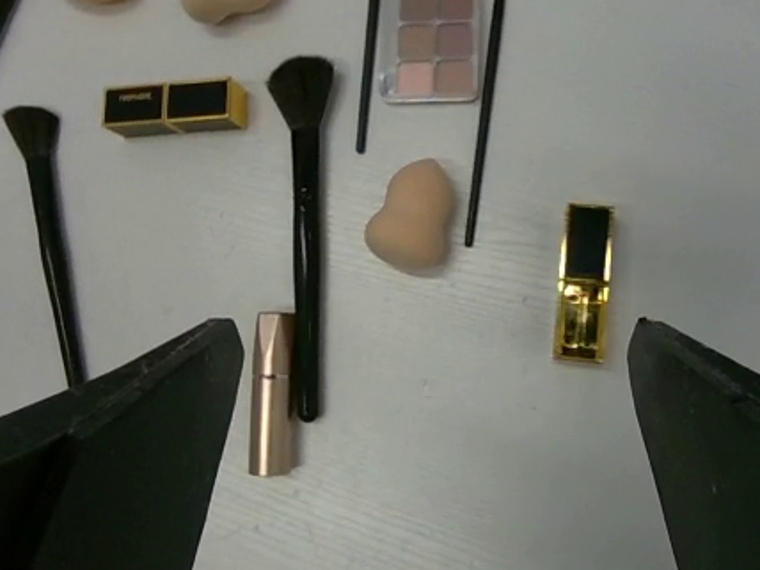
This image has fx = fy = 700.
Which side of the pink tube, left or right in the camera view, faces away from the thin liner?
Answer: left
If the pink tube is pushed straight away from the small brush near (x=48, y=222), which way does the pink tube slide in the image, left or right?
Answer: right
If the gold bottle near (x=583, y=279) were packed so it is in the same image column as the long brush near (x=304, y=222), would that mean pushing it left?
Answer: yes
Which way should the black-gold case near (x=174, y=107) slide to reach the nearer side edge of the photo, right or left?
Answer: left
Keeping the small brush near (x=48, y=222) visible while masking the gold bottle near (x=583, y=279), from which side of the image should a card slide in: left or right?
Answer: right
